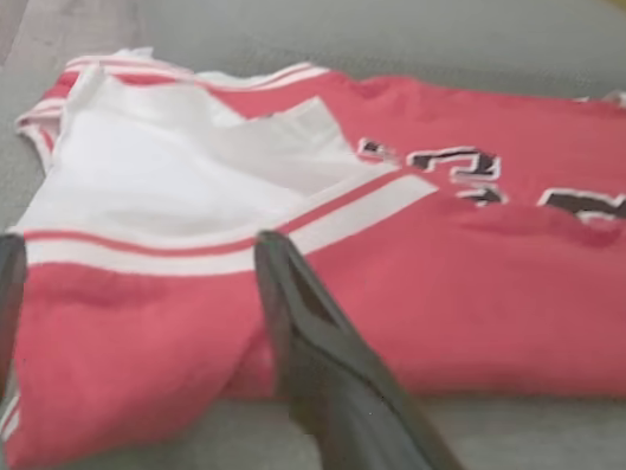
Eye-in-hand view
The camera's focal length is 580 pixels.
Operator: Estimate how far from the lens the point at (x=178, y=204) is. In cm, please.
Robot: 18.6
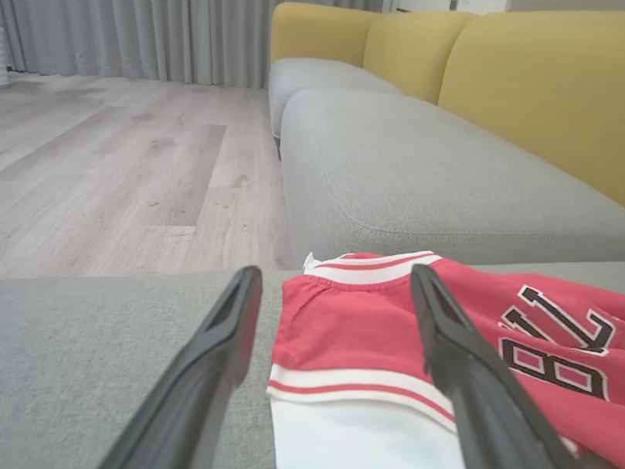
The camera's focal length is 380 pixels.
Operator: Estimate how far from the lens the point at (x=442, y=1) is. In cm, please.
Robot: 211.3
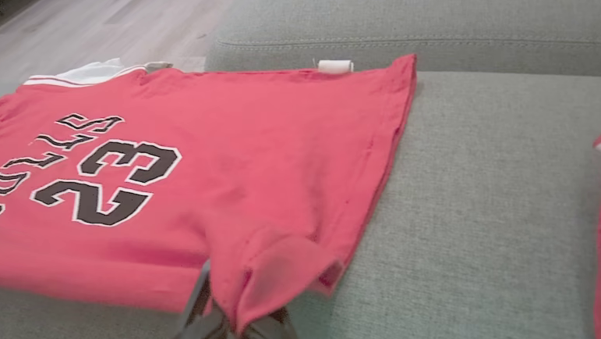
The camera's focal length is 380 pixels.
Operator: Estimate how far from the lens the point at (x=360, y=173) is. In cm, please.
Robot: 23.6
